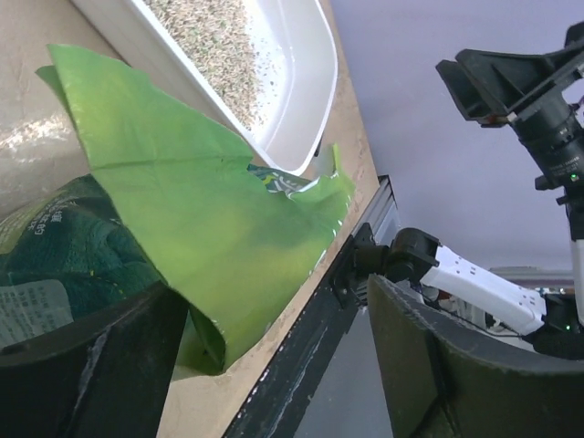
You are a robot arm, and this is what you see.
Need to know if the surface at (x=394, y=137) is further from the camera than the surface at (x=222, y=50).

yes

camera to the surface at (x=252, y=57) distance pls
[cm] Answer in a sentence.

The camera is separated from the surface at (x=252, y=57) by 47.4 centimetres.

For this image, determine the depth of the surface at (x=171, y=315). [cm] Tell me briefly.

The depth at the surface at (x=171, y=315) is 12.3 centimetres.

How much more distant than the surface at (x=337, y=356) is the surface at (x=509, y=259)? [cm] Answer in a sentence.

The front-to-back separation from the surface at (x=337, y=356) back to the surface at (x=509, y=259) is 24.7 centimetres.

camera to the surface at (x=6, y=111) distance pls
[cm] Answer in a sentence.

Along the camera's viewing axis, the surface at (x=6, y=111) is 24.7 centimetres out.

